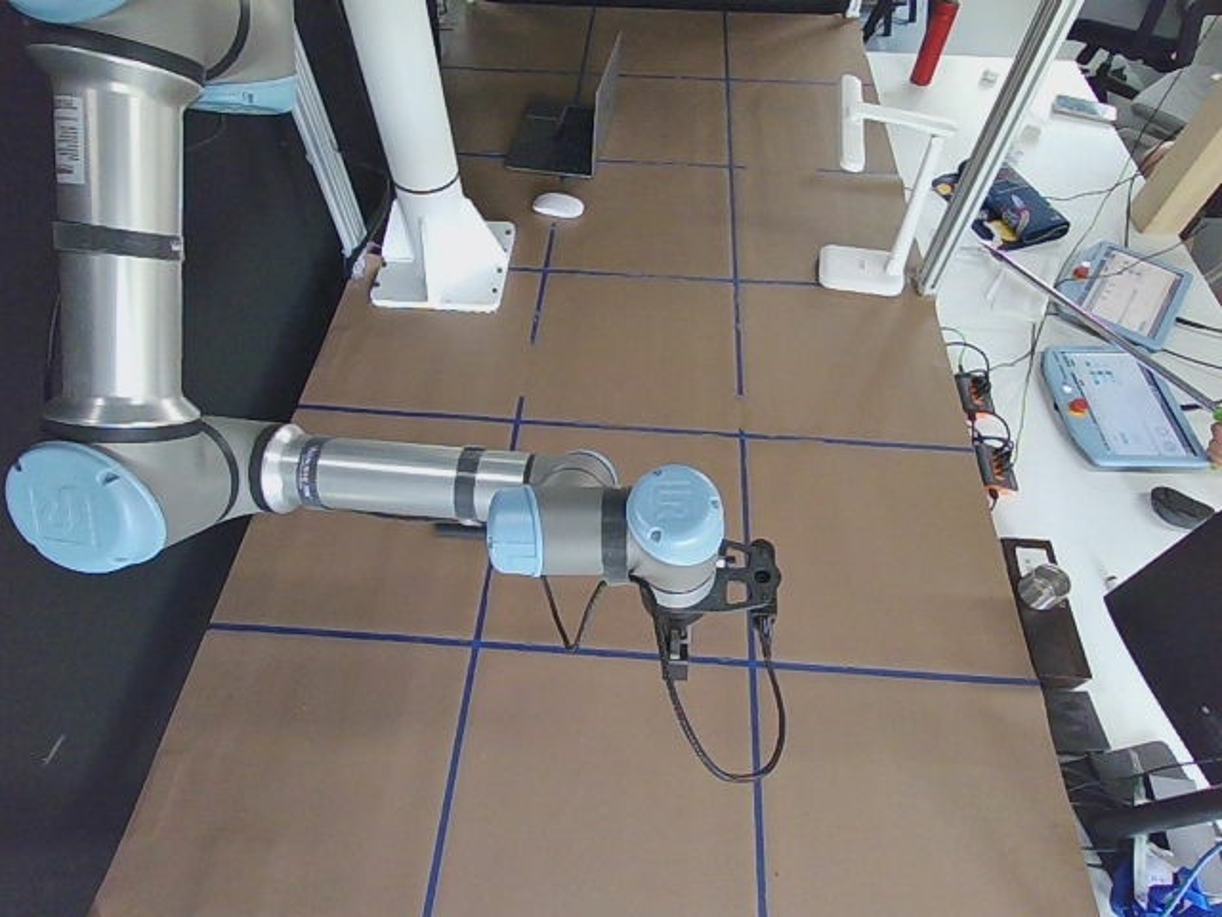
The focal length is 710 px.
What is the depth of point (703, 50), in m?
2.035
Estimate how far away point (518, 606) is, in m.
1.058
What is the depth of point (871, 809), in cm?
90.1
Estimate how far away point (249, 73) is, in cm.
64.6
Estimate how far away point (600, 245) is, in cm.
152.9
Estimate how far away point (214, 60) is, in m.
0.611
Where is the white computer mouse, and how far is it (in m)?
(556, 205), 1.575 m
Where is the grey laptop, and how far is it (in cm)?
(558, 140), 173.8 cm
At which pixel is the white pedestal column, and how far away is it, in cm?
(440, 251), 138.1 cm
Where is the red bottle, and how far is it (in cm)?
(936, 29), 200.3 cm
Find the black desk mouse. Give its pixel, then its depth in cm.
(1182, 511), 124.5 cm
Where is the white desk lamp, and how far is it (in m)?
(846, 268), 1.452 m
